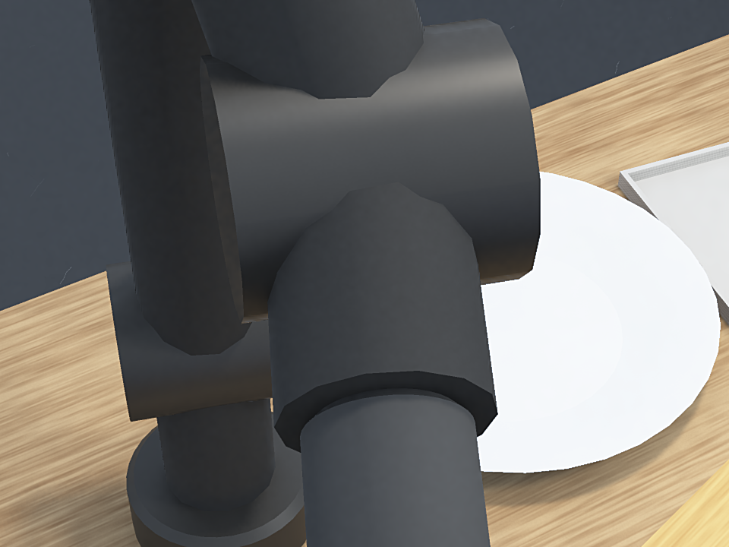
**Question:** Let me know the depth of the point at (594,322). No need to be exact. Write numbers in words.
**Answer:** Eight hundred twenty-eight millimetres

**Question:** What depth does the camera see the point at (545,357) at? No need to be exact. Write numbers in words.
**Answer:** Eight hundred nine millimetres

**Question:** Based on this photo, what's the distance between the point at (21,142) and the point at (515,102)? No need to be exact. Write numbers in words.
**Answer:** One thousand six hundred sixty-seven millimetres

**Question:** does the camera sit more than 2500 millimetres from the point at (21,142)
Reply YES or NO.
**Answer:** NO

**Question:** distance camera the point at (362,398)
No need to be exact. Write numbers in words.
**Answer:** Three hundred thirty-six millimetres

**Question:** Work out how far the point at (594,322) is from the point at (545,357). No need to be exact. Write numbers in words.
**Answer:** Thirty-eight millimetres

